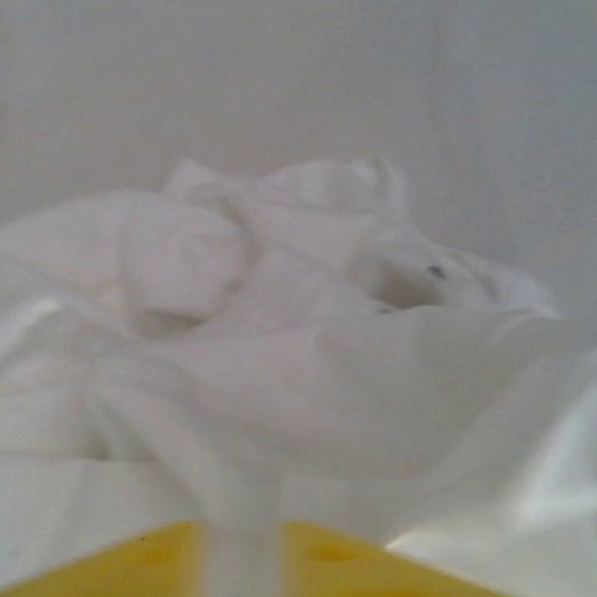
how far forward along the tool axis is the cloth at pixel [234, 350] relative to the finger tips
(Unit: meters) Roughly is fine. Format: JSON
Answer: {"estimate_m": 0.13}
